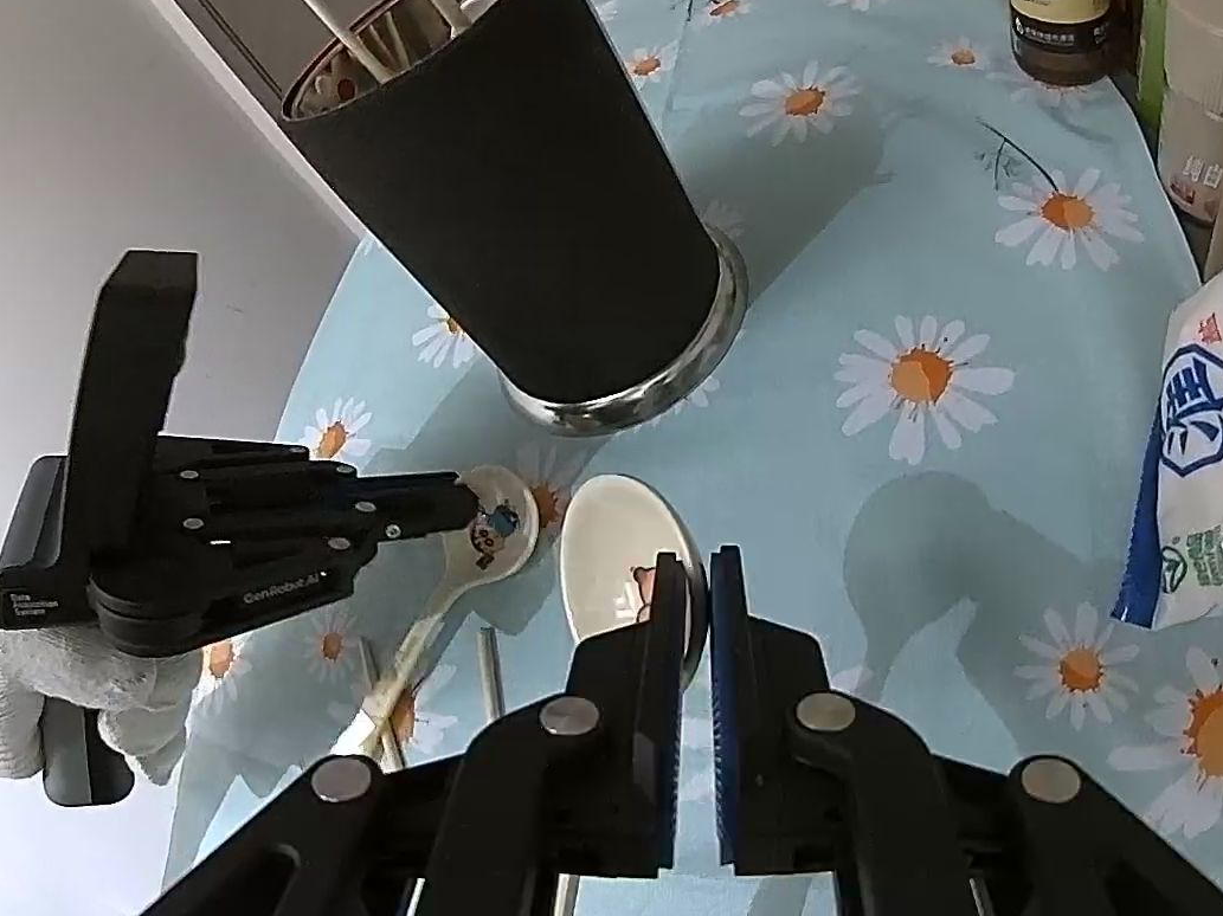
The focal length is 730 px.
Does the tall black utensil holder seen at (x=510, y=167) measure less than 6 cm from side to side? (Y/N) N
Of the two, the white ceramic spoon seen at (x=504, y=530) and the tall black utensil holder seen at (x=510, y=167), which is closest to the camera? the tall black utensil holder
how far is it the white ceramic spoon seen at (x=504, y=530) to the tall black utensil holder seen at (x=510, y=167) roughly 14.3 cm
